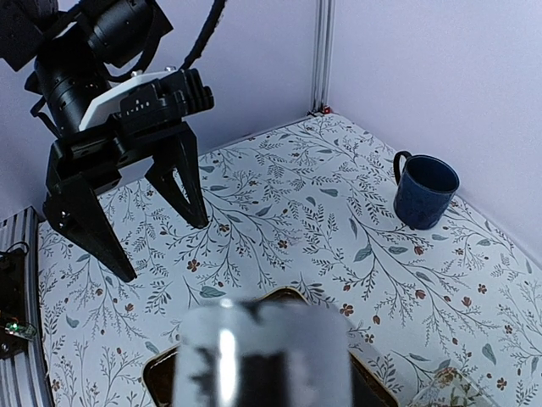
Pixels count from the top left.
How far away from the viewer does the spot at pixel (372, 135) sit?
Around 24.0 inches
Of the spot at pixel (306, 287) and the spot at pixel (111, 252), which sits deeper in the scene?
The spot at pixel (306, 287)
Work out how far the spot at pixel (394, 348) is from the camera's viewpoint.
Around 11.2 inches
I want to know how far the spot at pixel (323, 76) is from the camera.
Around 26.3 inches
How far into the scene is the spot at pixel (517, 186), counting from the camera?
Around 14.4 inches
